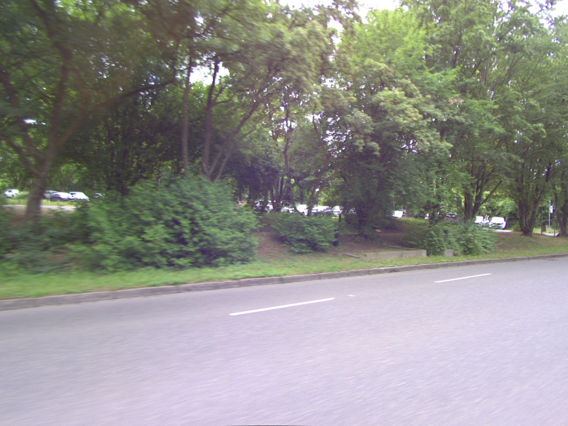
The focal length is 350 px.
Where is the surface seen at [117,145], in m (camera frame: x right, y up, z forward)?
(-7.26, 2.83, 14.98)

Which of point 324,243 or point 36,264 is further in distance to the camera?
point 324,243

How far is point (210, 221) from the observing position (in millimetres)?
9665

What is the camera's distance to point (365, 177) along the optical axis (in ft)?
48.8

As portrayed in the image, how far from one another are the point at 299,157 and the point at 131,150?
297 inches

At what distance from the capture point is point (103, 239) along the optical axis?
833cm

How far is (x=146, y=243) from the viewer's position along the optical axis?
8715 millimetres

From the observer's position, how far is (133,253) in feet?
29.2

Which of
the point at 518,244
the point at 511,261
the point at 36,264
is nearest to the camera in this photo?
the point at 36,264

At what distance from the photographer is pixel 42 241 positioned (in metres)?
8.96

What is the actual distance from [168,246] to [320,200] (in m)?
57.1

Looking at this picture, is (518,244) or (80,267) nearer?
(80,267)

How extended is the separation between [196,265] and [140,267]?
4.69 ft

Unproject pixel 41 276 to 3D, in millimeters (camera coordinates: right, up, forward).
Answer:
(-5256, -1316, 7372)

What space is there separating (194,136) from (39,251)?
8.27 metres

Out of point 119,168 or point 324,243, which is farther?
point 119,168

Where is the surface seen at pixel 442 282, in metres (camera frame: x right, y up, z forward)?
(3.77, -1.59, 8.45)

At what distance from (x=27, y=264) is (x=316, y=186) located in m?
11.1

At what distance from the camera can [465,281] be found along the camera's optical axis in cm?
872

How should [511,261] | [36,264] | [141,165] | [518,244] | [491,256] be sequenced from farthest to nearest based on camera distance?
[518,244] → [141,165] → [491,256] → [511,261] → [36,264]

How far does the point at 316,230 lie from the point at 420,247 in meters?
4.38

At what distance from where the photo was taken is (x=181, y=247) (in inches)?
388

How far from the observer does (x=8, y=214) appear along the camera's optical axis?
8.84m
